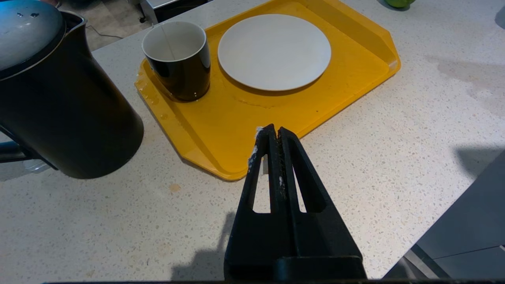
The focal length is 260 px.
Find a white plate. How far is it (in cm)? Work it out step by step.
Location: (274, 51)
Endpoints: (217, 52), (331, 52)
Size in the image = 331 − 217 = 114 px
Actual size ≈ 21.2 cm
Depth = focal length × actual size / size in the image = 260 × 21.2 / 114 = 48.4 cm
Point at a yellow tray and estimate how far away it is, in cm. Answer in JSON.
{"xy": [213, 129], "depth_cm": 41.2}
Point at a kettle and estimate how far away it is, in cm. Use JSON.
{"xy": [59, 102], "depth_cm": 27.4}
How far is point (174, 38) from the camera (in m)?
0.407
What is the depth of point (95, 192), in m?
0.368
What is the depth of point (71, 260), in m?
0.322
